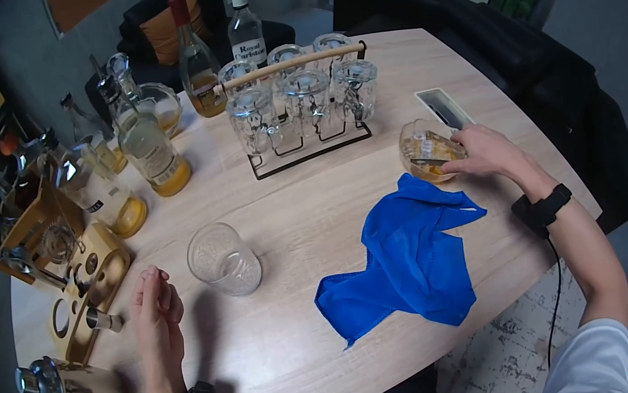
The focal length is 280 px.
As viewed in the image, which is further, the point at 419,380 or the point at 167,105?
the point at 167,105

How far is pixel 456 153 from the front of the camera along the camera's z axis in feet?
1.543

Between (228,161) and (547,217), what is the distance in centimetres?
54.2

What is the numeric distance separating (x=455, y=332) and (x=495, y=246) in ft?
0.539

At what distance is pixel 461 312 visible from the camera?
0.319m

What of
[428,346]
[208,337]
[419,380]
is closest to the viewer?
[428,346]

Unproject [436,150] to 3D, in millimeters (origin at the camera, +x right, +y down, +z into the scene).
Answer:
(221, -90, 474)

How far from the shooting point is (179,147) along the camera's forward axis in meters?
0.574

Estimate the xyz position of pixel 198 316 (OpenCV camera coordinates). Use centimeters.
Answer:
(-18.7, 17.7, 38.0)

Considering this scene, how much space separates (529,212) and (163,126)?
0.698m

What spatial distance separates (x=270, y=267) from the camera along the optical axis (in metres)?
0.410

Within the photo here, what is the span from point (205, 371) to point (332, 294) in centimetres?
23.5

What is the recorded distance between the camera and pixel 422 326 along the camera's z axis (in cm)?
33.8

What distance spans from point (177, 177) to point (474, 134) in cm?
51.0

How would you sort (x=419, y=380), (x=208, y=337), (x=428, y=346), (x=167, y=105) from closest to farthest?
(x=428, y=346) < (x=208, y=337) < (x=419, y=380) < (x=167, y=105)

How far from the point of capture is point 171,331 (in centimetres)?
28.1

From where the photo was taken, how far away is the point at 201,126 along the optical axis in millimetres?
597

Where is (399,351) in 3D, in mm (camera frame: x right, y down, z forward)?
(111, 210, 324)

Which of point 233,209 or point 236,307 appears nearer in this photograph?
point 236,307

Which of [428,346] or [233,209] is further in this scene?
[233,209]

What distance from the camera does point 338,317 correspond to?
355 millimetres

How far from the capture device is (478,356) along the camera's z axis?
0.910 metres

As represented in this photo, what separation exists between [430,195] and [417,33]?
67.9 cm
